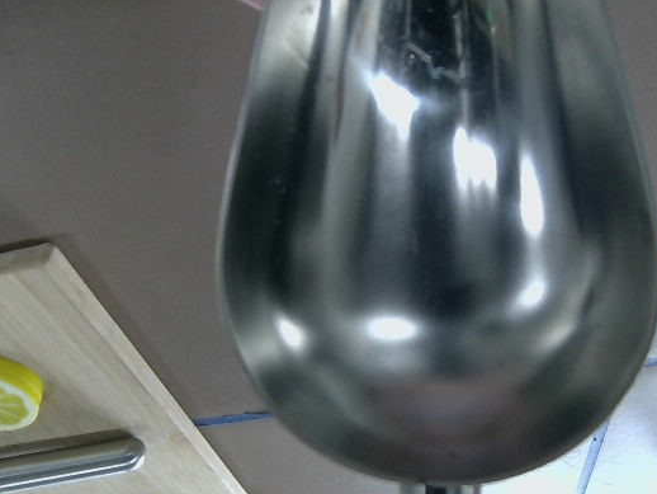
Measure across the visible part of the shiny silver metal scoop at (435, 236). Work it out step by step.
Physical size ≈ 8.6 cm
Edges: (222, 236), (655, 236)
Size in the image = 655 − 222 = 433 px
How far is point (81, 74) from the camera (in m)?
0.25
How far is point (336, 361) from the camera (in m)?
0.10
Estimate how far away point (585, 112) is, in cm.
10.7
